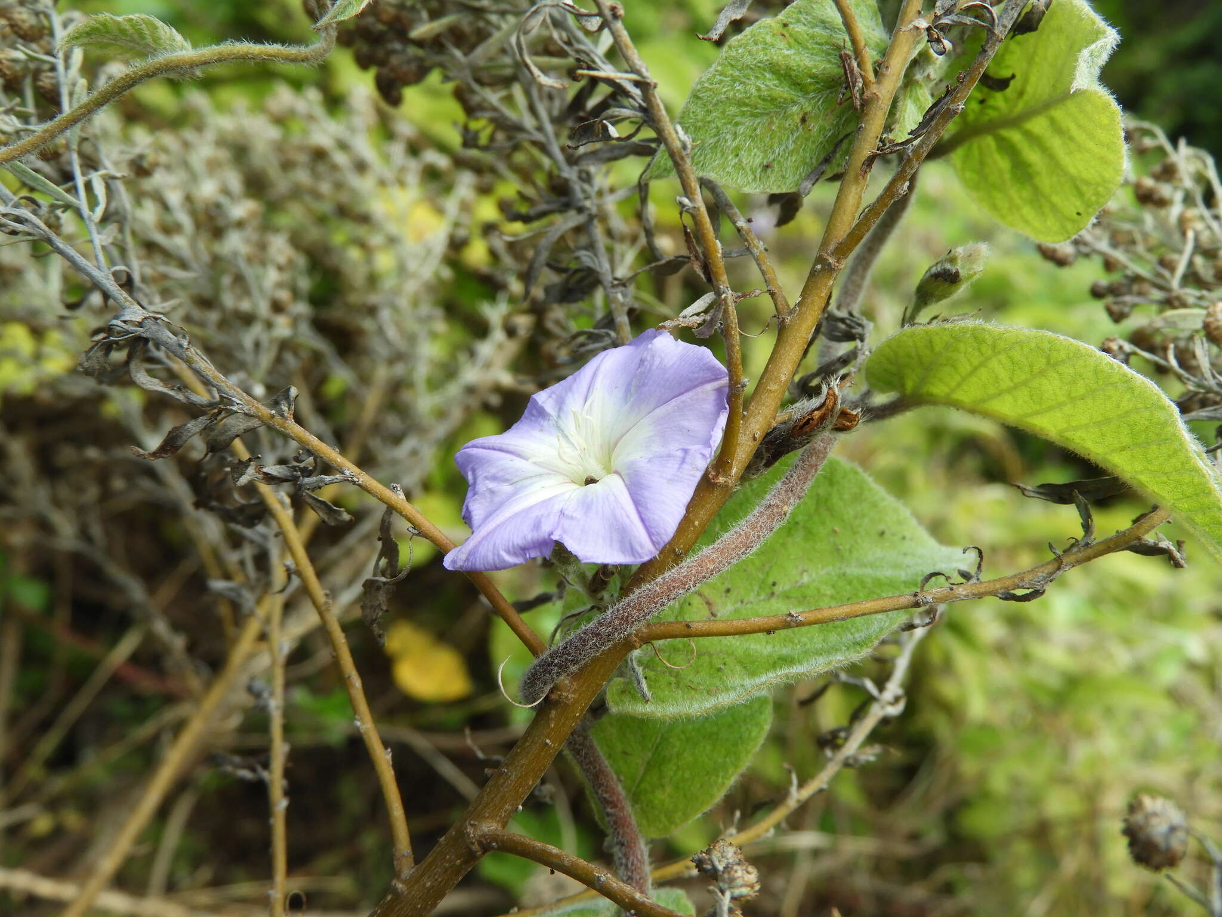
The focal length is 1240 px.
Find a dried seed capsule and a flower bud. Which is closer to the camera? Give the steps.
Dried seed capsule: pixel (1156, 831), depth ~ 26.3 cm
Flower bud: pixel (947, 276), depth ~ 21.6 cm
Compare the depths: 21.6 < 26.3
Closer: flower bud
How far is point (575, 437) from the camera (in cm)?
23.5
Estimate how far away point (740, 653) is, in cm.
21.6
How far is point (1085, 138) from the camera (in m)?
0.23
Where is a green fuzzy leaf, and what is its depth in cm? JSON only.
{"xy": [791, 581], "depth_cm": 23.2}
